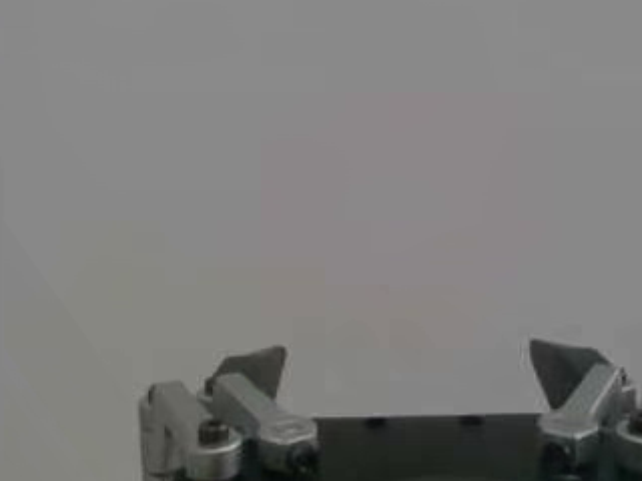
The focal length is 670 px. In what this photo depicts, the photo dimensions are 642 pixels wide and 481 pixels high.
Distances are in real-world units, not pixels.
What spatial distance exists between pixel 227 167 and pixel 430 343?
0.17 meters

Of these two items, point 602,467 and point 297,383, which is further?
point 297,383

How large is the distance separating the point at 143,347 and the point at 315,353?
10.4cm

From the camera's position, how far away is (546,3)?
411 mm

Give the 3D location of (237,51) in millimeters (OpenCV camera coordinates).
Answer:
(-52, -120, 423)

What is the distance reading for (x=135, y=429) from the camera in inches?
16.24

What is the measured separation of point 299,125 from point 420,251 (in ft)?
0.36

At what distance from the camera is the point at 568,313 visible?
41.6cm

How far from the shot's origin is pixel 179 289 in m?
0.42

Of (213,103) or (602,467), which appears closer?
(602,467)

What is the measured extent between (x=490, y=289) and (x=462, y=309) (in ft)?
0.07

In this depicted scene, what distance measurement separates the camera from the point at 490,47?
0.41 meters

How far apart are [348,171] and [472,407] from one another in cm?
16.7

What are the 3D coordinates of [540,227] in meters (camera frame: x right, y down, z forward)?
(0.144, -0.008, 0.422)

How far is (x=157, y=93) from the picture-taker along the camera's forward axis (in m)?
0.43

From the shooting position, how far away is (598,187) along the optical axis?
423 mm

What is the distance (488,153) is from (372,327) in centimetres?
13.5

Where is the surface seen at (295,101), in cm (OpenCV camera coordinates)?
(-1.5, -8.8, 42.2)

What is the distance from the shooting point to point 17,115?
0.43 metres

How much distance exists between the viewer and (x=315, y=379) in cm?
41.3

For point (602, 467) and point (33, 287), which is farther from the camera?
point (33, 287)
